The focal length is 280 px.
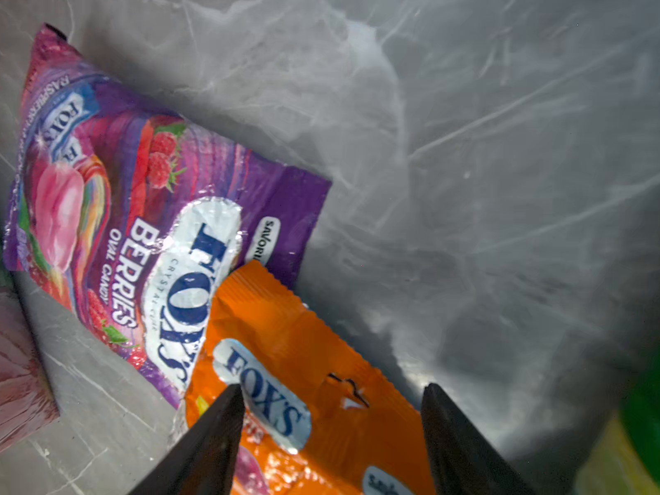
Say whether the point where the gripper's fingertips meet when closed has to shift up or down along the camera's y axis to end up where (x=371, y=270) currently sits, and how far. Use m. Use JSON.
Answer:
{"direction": "up", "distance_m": 0.039}

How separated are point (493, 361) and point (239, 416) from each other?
0.09m

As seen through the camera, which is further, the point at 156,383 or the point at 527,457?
the point at 156,383

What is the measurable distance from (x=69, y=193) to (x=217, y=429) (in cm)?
11.8

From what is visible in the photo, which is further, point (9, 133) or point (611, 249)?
point (9, 133)

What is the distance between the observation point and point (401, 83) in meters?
0.10

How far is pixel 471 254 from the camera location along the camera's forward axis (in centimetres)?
9.9

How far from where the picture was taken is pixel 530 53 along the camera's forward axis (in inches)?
3.31

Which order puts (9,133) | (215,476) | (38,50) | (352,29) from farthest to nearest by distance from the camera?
(9,133)
(38,50)
(352,29)
(215,476)

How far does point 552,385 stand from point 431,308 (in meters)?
0.04

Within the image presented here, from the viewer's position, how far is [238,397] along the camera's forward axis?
0.302 feet

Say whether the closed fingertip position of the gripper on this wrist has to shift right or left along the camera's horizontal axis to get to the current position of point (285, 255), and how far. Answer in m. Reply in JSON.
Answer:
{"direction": "left", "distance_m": 0.019}

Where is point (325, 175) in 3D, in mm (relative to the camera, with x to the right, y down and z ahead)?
(-2, -28, 114)

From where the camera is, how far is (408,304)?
10.9cm

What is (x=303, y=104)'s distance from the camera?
0.11 m

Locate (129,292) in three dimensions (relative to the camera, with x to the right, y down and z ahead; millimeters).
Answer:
(-86, 18, 121)

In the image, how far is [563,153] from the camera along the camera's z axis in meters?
0.09

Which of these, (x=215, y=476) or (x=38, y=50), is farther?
(x=38, y=50)

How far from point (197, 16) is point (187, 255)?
103 mm

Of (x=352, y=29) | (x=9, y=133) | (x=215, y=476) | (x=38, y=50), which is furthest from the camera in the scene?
(x=9, y=133)

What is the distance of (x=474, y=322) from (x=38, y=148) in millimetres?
200

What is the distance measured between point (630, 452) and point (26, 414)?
32.6 centimetres

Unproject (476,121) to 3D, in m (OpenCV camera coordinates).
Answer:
(0.049, -0.040, 0.092)

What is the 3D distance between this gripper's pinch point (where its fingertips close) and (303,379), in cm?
1.1

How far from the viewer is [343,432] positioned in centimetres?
9.7

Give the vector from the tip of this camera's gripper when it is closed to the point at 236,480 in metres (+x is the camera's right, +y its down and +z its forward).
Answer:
(-0.031, 0.026, 0.001)

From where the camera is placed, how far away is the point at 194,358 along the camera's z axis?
0.12 metres
